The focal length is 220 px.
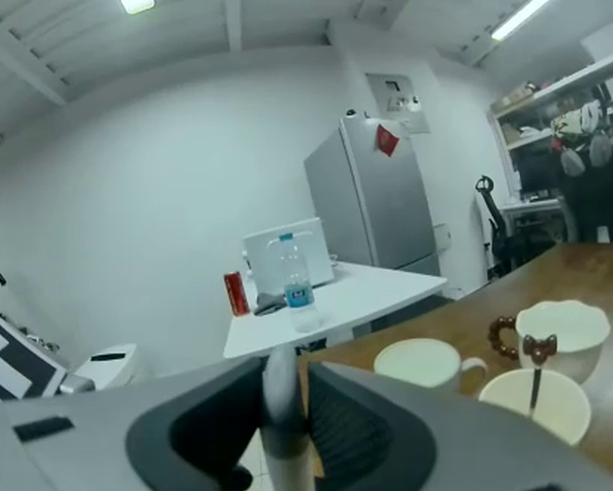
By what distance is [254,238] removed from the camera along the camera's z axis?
77.8 cm

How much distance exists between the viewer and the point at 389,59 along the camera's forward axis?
1715 millimetres

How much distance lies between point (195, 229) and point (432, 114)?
2.308 m

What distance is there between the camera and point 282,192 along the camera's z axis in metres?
1.629

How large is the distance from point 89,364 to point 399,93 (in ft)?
10.308

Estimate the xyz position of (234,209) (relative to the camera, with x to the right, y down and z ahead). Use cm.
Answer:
(-52.4, -26.5, 155.0)

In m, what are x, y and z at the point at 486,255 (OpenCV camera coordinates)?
(1.862, 0.099, 1.994)

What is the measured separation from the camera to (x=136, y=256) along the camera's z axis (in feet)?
4.545

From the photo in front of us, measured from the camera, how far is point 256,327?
1.873 feet

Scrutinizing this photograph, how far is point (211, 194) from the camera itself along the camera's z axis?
1.515 m

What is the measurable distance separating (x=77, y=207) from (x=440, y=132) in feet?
10.685

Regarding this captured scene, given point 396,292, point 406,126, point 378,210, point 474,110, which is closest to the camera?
point 396,292

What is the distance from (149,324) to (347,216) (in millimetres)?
1622

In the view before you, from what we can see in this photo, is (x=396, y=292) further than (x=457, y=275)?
No

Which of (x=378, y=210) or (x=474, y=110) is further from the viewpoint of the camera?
(x=474, y=110)

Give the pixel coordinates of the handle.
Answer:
(284, 469)

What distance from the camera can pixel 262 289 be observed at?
786 millimetres

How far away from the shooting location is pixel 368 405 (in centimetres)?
6.7
